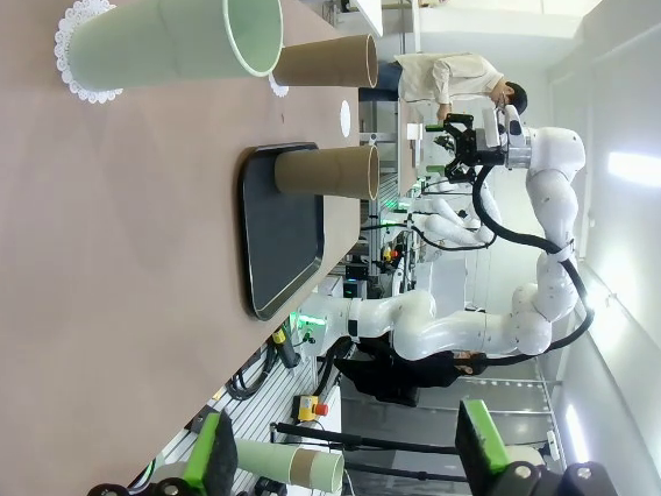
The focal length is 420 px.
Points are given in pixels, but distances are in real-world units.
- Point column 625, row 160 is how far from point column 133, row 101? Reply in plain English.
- 323.0 centimetres or so.
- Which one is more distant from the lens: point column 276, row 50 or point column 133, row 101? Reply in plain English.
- Point column 133, row 101, I'd say.
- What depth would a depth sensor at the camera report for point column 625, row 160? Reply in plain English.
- Depth: 250.1 centimetres.
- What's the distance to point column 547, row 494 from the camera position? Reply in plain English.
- It's roughly 7.5 centimetres from the lens.
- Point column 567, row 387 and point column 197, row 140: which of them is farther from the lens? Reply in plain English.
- Probably point column 567, row 387.
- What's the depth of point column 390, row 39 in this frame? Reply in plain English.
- It's 373.6 centimetres away.
